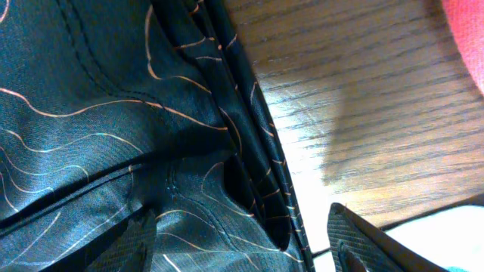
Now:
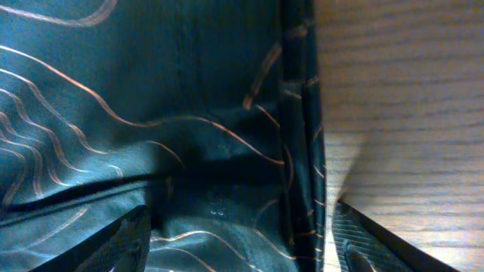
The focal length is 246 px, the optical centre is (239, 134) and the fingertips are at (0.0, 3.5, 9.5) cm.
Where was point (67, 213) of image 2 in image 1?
[43, 219]
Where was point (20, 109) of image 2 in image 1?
out of view
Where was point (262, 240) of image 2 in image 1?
[219, 204]
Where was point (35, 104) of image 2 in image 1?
out of view
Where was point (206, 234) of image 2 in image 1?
[178, 212]
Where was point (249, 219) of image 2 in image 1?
[197, 186]
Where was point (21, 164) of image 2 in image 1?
out of view
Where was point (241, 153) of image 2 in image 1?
[184, 127]
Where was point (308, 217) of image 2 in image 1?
[268, 176]
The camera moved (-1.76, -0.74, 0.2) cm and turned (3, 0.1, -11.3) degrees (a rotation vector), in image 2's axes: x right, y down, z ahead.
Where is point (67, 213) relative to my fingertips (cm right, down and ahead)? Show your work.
Same point in image 1: (43, 219)
Lens distortion: small
With the camera's turn undone = (43, 219) rotated by (-3, -0.1, 11.3) degrees = (25, 193)
Disparity in x = 25 - 67 = -42 px
Pixels from centre = 25 - 239 = -214 px
Depth = (focal length · move right - pixels from centre · move ahead) / disparity = (246 · (-1.76) - (-214) · 0.2) / (-42) = (-432.96 - (-42.8)) / (-42) = -390.16 / (-42) = 9.3 cm
Right of the camera = (x - centre x) · depth / focal length = (67 - 239) · 9.3 / 246 = -6.5 cm
Down from the camera = (y - centre y) · depth / focal length = (213 - 134) · 9.3 / 246 = 3.0 cm
From the fingertips = (right, down, depth) - fingertips = (-6.5, 3.0, 9.3) - (0.0, 3.5, 9.5) = (-6.5, -0.5, -0.2) cm
If I closed now, would that point be between the fingertips? no
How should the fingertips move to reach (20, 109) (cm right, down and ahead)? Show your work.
Same point in image 1: out of view, so can't triangulate
Depth by eye ≈ 8.0 cm
Right of the camera = (x - centre x) · depth / focal length = (20 - 239) · 8.0 / 246 = -7.1 cm
Down from the camera = (y - centre y) · depth / focal length = (109 - 134) · 8.0 / 246 = -0.8 cm
From the fingertips = (right, down, depth) - fingertips = (-7.1, -0.8, 8.0) - (0.0, 3.5, 9.5) = (-7.1, -4.3, -1.5) cm
If I closed now, would that point be between the fingertips? no
